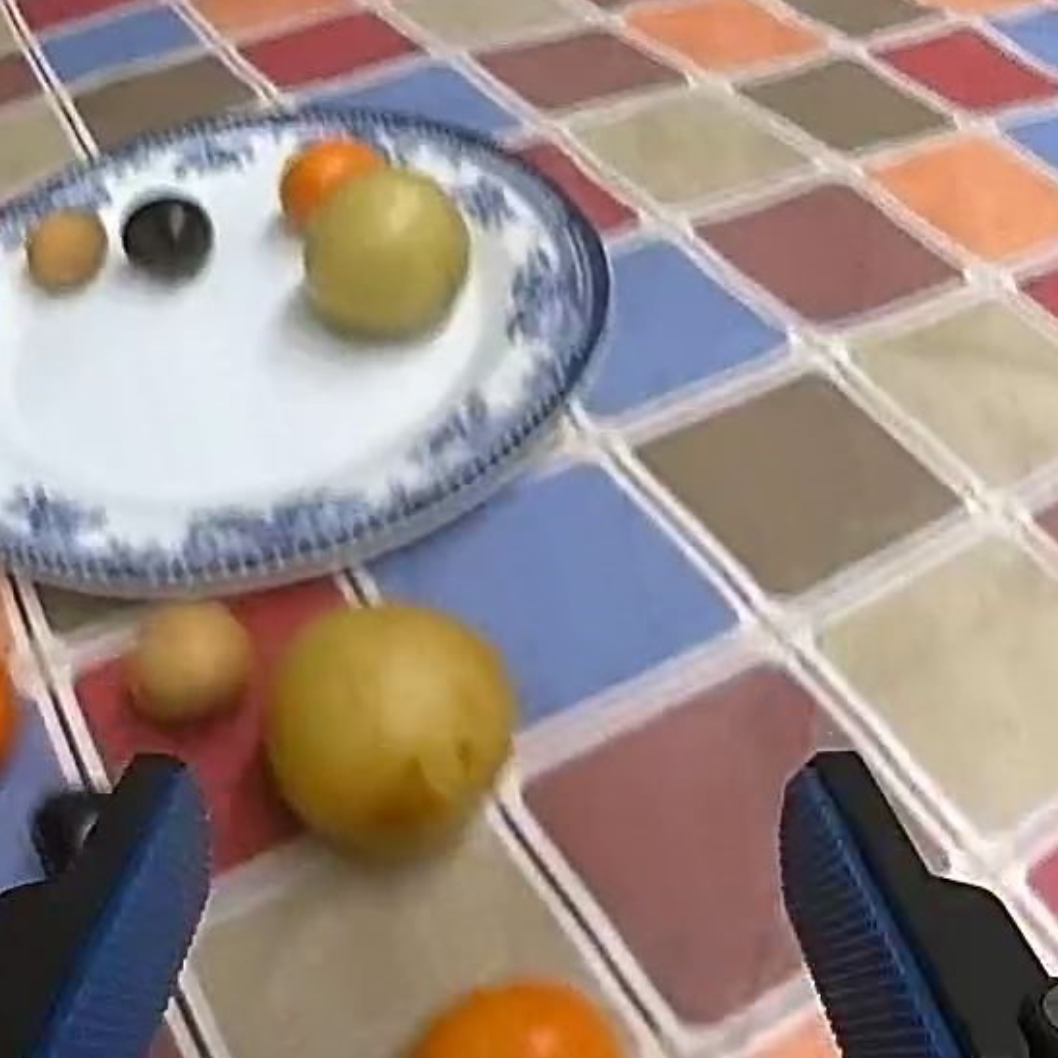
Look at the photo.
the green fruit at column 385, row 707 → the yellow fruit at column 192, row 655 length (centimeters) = 5.6
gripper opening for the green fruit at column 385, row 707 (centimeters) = 4.5
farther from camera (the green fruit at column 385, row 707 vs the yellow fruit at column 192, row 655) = yellow fruit
